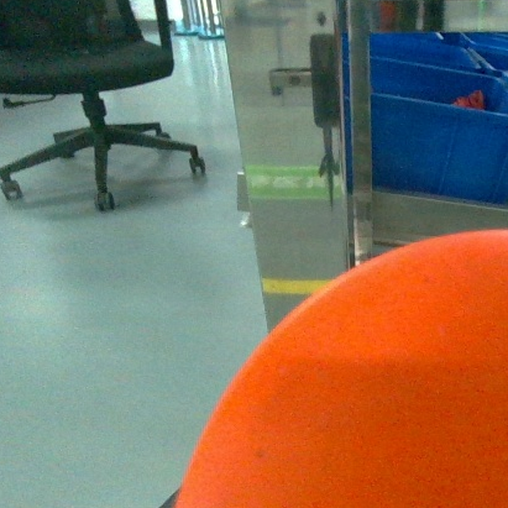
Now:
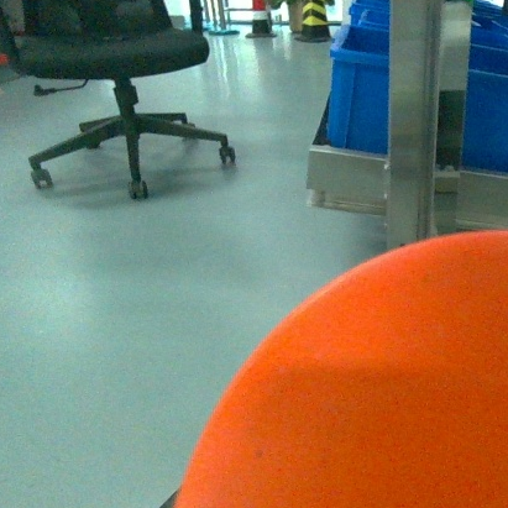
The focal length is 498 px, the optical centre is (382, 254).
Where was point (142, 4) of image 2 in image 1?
[111, 17]
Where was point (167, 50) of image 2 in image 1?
[131, 65]
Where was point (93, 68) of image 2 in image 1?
[58, 84]
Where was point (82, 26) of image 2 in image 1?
[51, 39]
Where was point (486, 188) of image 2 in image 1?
[414, 209]
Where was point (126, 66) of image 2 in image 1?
[91, 81]
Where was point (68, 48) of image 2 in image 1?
[32, 64]
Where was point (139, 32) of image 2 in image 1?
[108, 45]
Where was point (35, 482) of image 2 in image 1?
out of view
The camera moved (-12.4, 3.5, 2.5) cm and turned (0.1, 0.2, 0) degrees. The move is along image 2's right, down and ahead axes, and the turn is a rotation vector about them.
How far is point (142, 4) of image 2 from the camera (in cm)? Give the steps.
Match in image 1: (111, 17)
Lens distortion: small
With the camera's turn undone = (111, 17) rotated by (-0.1, -0.2, 0) degrees = (109, 18)
Disparity in x = 109 - 142 = -33 px
Pixels from centre = 109 - 382 = -273 px
Depth = (focal length * move right - pixels from centre * move ahead) / disparity = (498 * (-12.4) - (-273) * 2.5) / (-33) = (-6175.2 - (-682.5)) / (-33) = -5492.7 / (-33) = 166.4 cm
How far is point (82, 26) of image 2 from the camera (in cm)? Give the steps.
Match in image 1: (51, 39)
Lens distortion: small
With the camera's turn undone = (51, 39) rotated by (-0.1, -0.2, 0) degrees = (49, 40)
Disparity in x = 49 - 82 = -33 px
Pixels from centre = 49 - 382 = -333 px
Depth = (focal length * move right - pixels from centre * move ahead) / disparity = (498 * (-12.4) - (-333) * 2.5) / (-33) = (-6175.2 - (-832.5)) / (-33) = -5342.7 / (-33) = 161.9 cm
